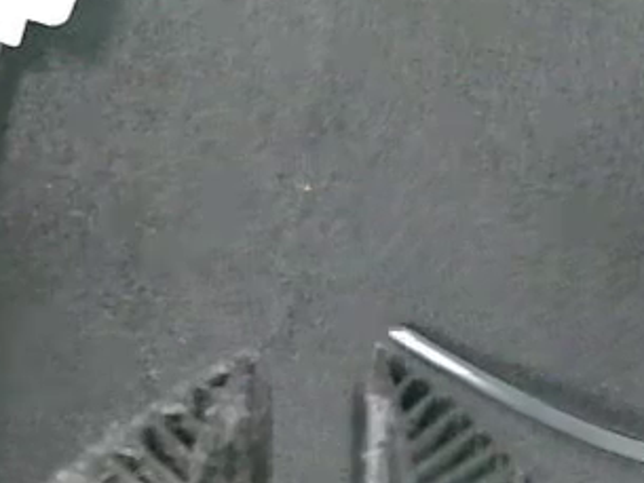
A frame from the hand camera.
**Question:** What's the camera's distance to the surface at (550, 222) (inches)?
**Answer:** 8.9 inches.

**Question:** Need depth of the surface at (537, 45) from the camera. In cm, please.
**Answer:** 22.5 centimetres.

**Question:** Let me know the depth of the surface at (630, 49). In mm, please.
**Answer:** 226 millimetres.

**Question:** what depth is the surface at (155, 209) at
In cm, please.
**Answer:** 22.3 centimetres.

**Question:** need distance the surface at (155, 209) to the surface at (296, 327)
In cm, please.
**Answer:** 4.3 centimetres.

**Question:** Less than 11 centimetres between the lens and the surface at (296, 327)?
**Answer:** No.

